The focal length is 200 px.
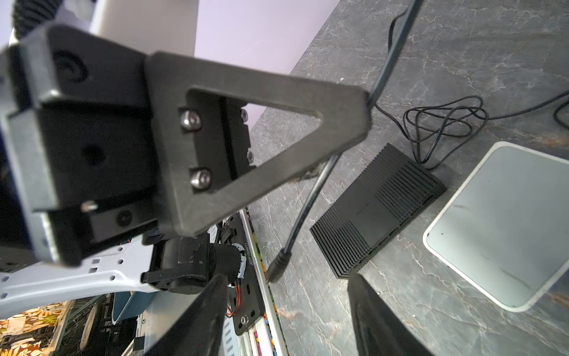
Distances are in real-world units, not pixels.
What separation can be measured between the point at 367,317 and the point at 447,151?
0.21 m

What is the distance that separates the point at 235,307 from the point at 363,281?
1.107 feet

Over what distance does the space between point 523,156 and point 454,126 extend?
6.6cm

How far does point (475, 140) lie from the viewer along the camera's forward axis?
195 mm

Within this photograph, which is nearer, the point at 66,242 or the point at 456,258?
the point at 66,242

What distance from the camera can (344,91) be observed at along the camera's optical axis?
2.65 inches

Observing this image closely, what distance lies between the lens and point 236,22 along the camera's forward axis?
421mm

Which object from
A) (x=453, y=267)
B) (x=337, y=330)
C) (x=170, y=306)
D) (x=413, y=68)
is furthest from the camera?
(x=170, y=306)

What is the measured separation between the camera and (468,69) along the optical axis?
218 millimetres

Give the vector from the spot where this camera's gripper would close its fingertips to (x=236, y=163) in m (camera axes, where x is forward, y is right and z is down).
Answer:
(0.001, -0.023, -0.054)

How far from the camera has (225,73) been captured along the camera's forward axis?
0.07m

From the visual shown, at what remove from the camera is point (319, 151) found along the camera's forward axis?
70 millimetres

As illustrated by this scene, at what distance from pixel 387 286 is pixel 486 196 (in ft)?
0.39

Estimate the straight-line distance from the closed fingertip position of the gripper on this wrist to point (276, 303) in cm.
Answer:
24.8

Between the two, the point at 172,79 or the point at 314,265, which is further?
the point at 314,265

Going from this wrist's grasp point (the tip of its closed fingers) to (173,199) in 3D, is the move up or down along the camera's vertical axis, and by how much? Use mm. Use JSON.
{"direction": "up", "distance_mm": 40}

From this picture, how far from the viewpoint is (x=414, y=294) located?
192 millimetres

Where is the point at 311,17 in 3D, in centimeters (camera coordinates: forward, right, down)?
(46.9, 5.6, -33.6)

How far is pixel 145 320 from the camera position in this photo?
0.61 m

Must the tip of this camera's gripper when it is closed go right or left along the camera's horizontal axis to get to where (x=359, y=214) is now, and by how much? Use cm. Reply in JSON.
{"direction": "right", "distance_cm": 8.3}

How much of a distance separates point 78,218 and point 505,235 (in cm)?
24.6

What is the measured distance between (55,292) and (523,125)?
18.94 inches

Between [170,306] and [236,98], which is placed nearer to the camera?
[236,98]

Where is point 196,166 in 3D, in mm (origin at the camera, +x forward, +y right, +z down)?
(75, -34, -2)

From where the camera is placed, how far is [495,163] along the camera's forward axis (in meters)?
0.16

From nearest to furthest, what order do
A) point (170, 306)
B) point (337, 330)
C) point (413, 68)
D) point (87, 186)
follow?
point (87, 186), point (337, 330), point (413, 68), point (170, 306)

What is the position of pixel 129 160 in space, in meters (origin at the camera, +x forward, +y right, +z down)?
(0.070, -0.056, -0.004)
